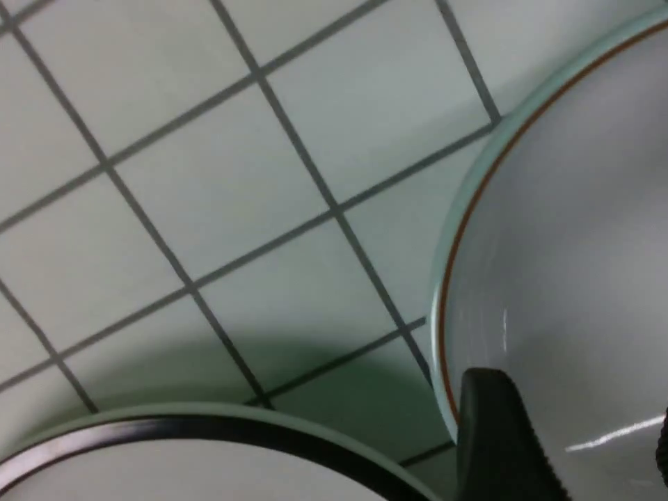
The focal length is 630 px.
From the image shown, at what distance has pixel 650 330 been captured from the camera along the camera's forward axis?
16.0 cm

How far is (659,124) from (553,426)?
0.271 feet

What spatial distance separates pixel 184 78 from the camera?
0.15 meters

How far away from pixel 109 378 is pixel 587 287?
0.13 metres

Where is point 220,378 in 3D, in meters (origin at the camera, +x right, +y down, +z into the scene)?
(-0.031, 0.035, 0.170)

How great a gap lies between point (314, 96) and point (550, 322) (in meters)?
0.08

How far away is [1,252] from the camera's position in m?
0.16

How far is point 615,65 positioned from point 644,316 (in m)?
0.06

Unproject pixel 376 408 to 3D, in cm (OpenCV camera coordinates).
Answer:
(1.2, 4.3, 17.1)

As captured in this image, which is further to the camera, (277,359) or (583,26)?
(277,359)

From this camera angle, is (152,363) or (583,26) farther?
(152,363)

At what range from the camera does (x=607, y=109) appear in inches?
5.67

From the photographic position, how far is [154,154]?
0.498ft

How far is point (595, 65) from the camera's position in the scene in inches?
5.52

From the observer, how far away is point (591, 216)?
15.2 centimetres

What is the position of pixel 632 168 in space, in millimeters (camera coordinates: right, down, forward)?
(71, -19, 148)

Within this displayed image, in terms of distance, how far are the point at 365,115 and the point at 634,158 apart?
6.4 cm

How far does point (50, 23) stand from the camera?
0.469 ft

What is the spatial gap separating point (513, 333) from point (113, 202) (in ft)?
0.35

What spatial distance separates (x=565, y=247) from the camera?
15.5 cm
